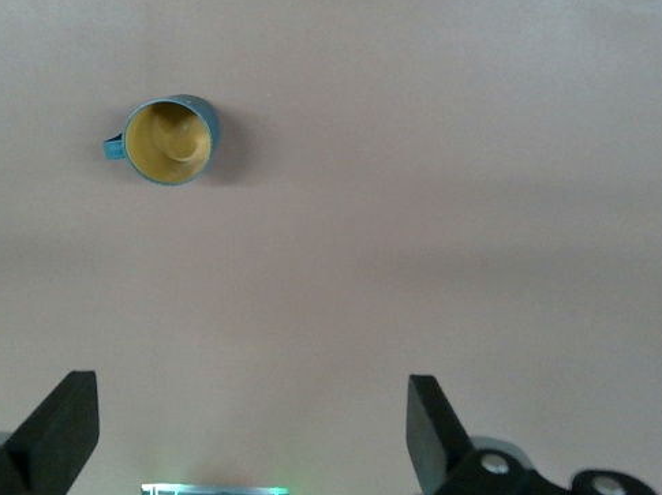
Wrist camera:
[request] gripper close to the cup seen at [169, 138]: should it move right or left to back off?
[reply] Right.
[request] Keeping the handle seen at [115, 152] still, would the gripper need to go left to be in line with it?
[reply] Yes.
